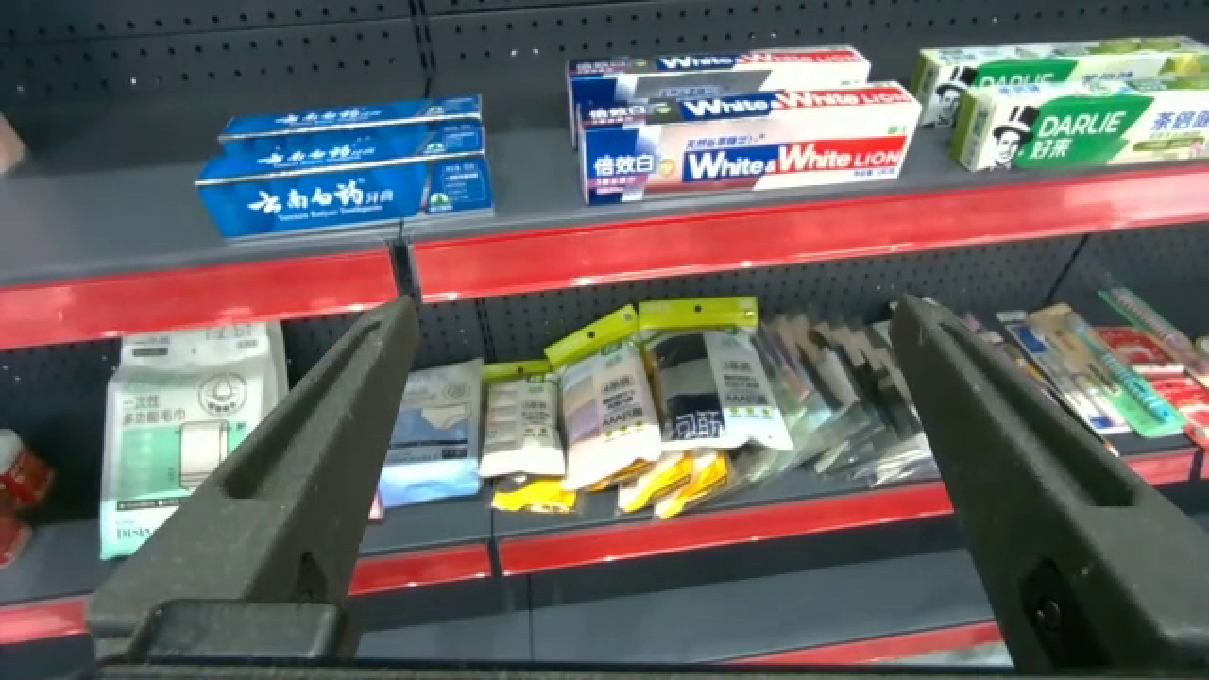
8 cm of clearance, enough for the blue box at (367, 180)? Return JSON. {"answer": true}
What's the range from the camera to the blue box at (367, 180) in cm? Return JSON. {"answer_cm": 40.1}
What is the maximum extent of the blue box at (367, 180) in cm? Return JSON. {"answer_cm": 17.6}
